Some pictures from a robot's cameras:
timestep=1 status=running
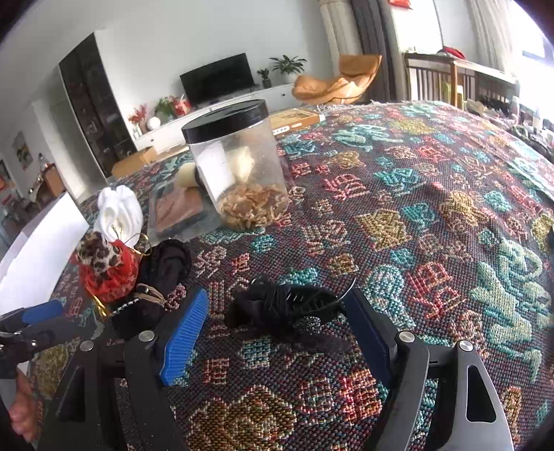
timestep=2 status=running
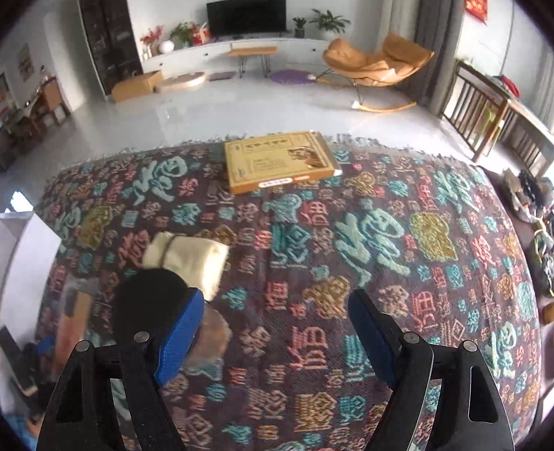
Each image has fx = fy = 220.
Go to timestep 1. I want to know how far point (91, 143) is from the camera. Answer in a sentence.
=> The distance from the camera to point (91, 143) comes out to 2.37 m.
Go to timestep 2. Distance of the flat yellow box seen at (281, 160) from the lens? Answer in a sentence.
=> The depth at the flat yellow box seen at (281, 160) is 0.37 m.
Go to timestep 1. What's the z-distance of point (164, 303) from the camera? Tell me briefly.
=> The image puts point (164, 303) at a depth of 0.18 m.
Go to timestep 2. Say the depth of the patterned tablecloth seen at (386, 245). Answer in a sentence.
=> The camera sees the patterned tablecloth seen at (386, 245) at a depth of 0.30 m.
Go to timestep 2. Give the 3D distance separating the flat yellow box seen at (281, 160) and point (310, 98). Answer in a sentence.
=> A straight line from the flat yellow box seen at (281, 160) to point (310, 98) would be 1.66 m long.
